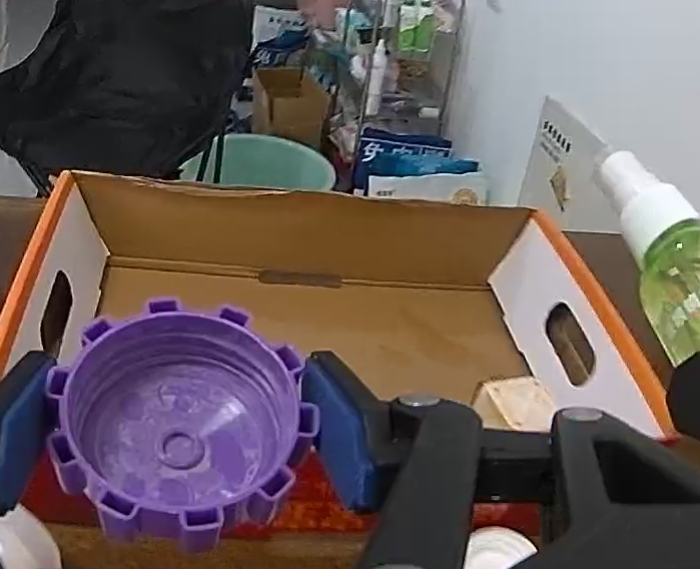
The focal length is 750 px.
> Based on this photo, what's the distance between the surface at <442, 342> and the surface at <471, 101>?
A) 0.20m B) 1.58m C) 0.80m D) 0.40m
B
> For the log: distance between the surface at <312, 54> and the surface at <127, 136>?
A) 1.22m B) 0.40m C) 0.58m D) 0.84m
A
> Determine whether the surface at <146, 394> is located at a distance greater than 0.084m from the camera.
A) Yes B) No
A
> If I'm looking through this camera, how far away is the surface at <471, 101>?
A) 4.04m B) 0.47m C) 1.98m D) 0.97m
C
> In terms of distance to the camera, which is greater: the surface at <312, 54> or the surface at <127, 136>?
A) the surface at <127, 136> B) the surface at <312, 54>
B
